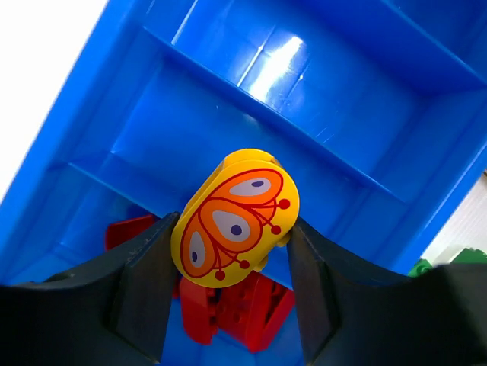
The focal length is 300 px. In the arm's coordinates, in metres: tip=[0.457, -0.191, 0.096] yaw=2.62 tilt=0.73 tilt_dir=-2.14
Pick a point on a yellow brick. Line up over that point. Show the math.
Yellow brick: pixel (237, 217)
Spot straight below the gripper: (232, 220)
Offset right in the image: about 0.001 m
Offset up in the image: about 0.008 m
Image right, in the arm's axes = (cos(yaw), sin(yaw)) = (cos(2.62), sin(2.62)) = (-0.867, 0.498)
Image up, in the arm's axes = (-sin(yaw), cos(yaw)) = (-0.498, -0.867)
Move = offset right * image right + offset up * image up = 0.001 * (-0.867, 0.498) + 0.008 * (-0.498, -0.867) = (-0.005, -0.006) m
Goal = tip + move = (0.457, -0.191) + (-0.005, -0.006) = (0.452, -0.197) m
Distance to move = sqrt((-0.005)^2 + (-0.006)^2) = 0.008 m
Lined up already (within 0.02 m)? 0.008 < 0.02, so yes
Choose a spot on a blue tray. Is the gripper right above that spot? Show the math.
Blue tray: pixel (327, 99)
Spot straight below the gripper: (232, 220)
Offset right in the image: about 0.070 m
Offset up in the image: about 0.069 m
Image right, in the arm's axes = (cos(yaw), sin(yaw)) = (cos(2.62), sin(2.62)) = (-0.867, 0.498)
Image up, in the arm's axes = (-sin(yaw), cos(yaw)) = (-0.498, -0.867)
Move = offset right * image right + offset up * image up = 0.070 * (-0.867, 0.498) + 0.069 * (-0.498, -0.867) = (-0.095, -0.025) m
Goal = tip + move = (0.457, -0.191) + (-0.095, -0.025) = (0.362, -0.216) m
Distance to move = sqrt((-0.095)^2 + (-0.025)^2) = 0.098 m
Lined up (within 0.02 m)? 0.098 >= 0.02, so no
